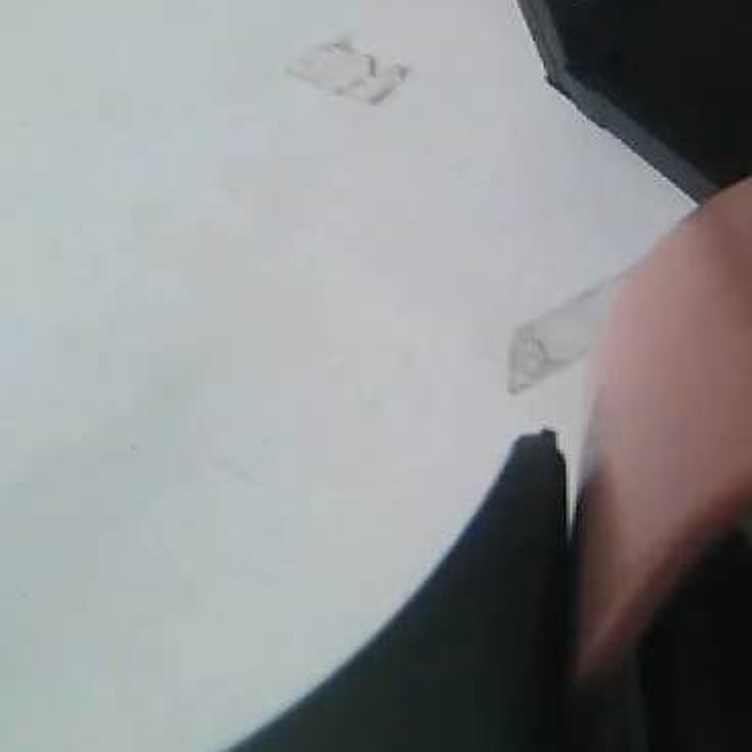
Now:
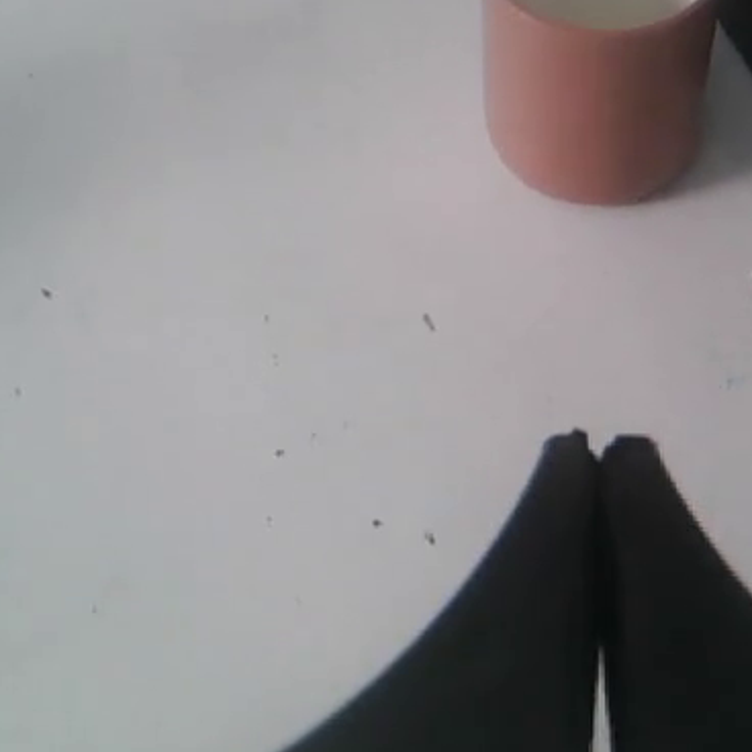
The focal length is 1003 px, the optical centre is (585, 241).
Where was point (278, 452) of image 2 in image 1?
out of view
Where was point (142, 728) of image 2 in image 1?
out of view
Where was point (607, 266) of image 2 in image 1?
hidden
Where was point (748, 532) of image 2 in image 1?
out of view
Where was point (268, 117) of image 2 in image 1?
[152, 568]
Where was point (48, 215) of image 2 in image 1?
out of view
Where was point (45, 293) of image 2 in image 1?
out of view
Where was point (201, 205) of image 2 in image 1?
[101, 748]
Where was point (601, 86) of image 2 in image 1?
hidden
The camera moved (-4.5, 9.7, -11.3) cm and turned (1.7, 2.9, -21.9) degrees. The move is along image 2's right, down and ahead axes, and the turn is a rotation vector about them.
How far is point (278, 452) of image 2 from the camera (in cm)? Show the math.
Same point in image 1: out of view, so can't triangulate
Estimated depth ≈ 32.4 cm
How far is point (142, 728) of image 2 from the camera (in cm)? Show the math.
Same point in image 1: out of view, so can't triangulate
Estimated depth ≈ 27.6 cm
